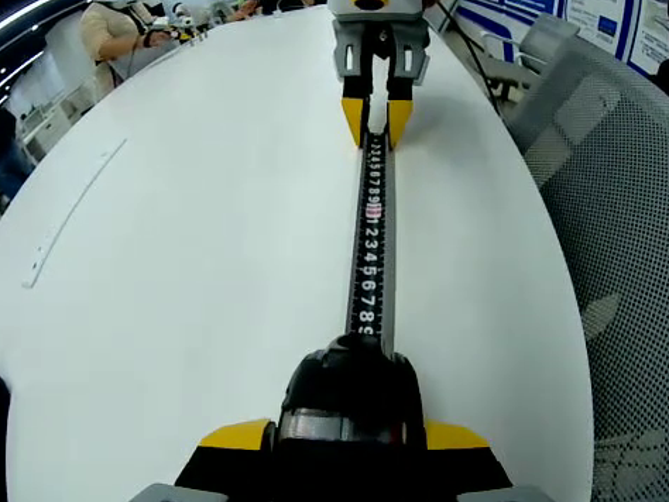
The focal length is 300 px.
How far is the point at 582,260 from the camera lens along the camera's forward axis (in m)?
0.190

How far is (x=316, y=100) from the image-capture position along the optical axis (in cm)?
36.8

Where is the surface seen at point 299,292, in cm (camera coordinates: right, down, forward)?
(-2.4, 2.8, 20.1)

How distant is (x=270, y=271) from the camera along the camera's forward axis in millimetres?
214

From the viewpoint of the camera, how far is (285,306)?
7.72 inches

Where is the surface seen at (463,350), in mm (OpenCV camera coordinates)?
(79, 60, 163)

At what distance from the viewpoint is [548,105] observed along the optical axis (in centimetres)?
23.8

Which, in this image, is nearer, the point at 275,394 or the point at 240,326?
the point at 275,394

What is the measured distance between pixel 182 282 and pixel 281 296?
8.8 cm

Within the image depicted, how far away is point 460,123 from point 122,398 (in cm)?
42.9

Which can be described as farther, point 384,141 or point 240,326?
point 384,141

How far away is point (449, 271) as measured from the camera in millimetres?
196

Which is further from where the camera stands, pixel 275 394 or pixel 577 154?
pixel 577 154

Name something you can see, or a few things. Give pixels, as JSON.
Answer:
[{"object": "mesh office chair", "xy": [657, 224]}]

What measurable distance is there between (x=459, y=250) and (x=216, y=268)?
18.5 centimetres

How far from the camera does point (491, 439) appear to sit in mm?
128

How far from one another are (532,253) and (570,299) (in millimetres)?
48

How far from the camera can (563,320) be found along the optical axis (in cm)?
16.2
